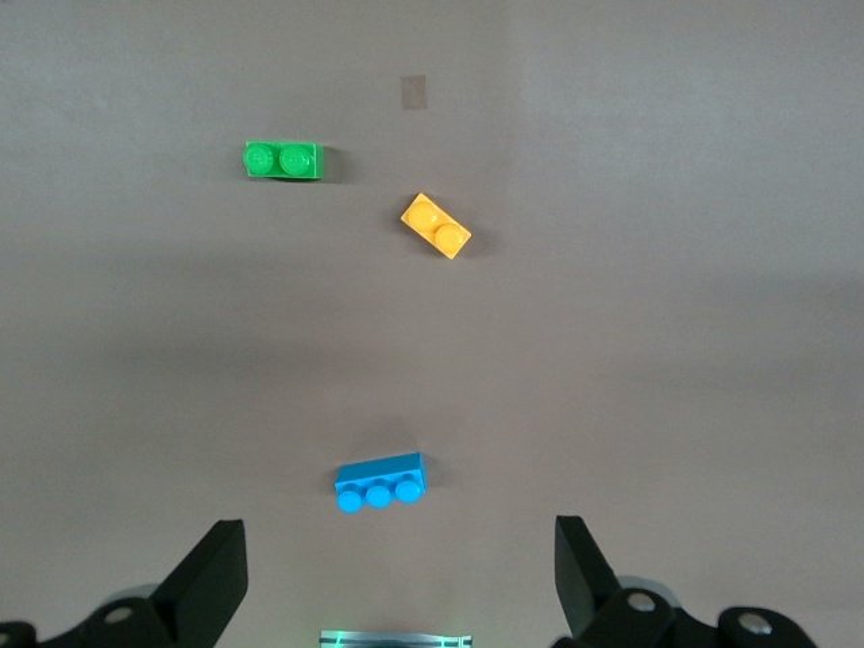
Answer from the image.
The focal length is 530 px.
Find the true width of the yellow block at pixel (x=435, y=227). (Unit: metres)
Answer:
0.032
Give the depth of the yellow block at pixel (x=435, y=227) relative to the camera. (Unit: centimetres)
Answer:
49.2
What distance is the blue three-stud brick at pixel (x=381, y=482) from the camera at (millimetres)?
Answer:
552
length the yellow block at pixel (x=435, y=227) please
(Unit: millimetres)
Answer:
64
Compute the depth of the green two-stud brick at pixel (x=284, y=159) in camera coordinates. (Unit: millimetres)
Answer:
463
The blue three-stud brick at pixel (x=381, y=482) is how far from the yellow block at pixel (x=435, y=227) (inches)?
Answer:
10.6
